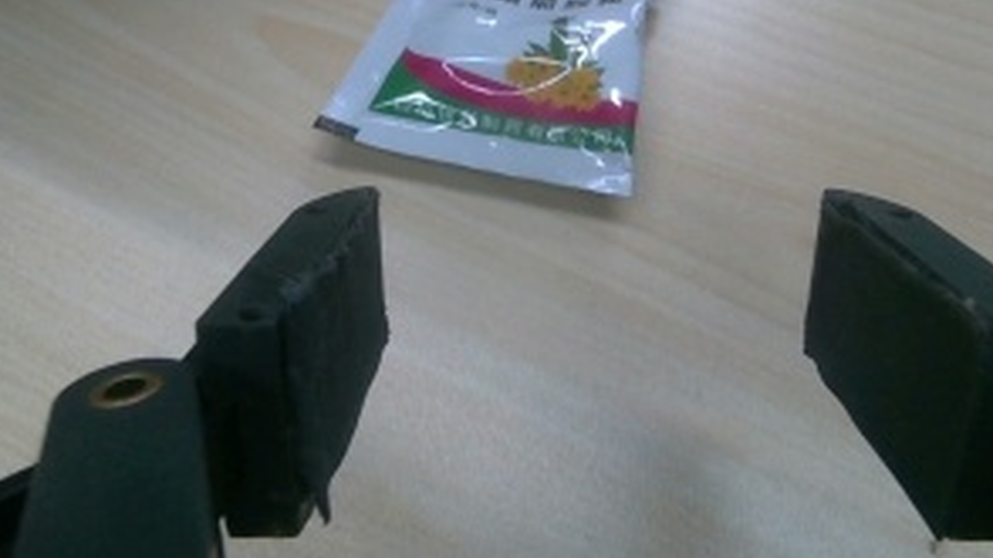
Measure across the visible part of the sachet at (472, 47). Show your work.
Physical span ≈ 6.6 cm
Edges: (377, 30), (639, 78)
Span in the image = √((639 − 377)² + (78 − 30)²) = 266 px
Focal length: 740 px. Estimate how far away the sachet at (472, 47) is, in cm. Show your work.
Distance from the camera = focal length × physical span / span in the image = 740 × 6.6 / 266 = 18.4 cm
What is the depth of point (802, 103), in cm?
18.4
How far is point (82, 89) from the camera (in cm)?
17.2
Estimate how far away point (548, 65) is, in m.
0.172
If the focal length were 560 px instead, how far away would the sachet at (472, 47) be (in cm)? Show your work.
Distance from the camera = focal length × physical span / span in the image = 560 × 6.6 / 266 = 13.9 cm
